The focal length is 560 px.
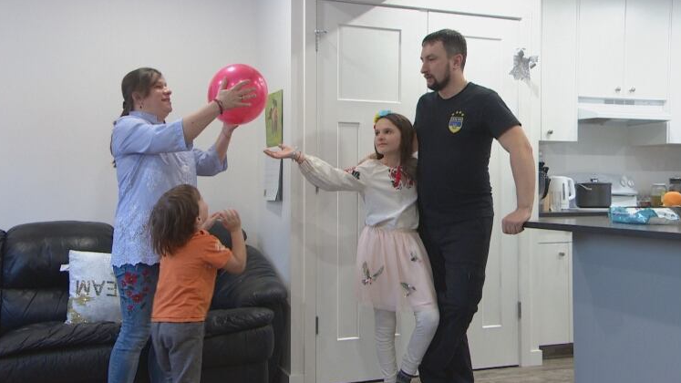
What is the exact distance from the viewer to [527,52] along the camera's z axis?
327 centimetres

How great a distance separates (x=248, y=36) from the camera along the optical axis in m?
3.61

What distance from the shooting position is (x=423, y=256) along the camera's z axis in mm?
2314

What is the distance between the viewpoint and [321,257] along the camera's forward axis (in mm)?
2908

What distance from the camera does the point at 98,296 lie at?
2.72m

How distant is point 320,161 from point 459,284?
76 cm

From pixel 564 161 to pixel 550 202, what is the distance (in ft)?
1.59

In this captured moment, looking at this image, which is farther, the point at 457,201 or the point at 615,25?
the point at 615,25

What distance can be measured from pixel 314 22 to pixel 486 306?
1.81m

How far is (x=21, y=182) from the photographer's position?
3159mm

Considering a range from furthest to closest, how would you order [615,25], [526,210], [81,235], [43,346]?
[615,25] > [81,235] > [43,346] > [526,210]

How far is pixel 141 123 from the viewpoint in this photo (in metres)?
1.96

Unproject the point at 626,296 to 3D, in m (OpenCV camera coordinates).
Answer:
(0.86, 0.32, 1.71)

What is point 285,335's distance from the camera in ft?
9.68

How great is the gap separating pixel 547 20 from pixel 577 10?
251 mm

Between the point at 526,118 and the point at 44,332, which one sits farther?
the point at 526,118

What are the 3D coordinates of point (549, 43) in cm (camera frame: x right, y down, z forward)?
(138, -98, 373)

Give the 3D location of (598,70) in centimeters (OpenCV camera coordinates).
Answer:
(176, -82, 387)

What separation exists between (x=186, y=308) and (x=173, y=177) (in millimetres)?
478

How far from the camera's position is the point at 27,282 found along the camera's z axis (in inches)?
112

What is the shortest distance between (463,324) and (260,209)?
65.3 inches

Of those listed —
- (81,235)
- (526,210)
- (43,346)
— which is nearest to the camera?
(526,210)

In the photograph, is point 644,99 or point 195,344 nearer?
point 195,344
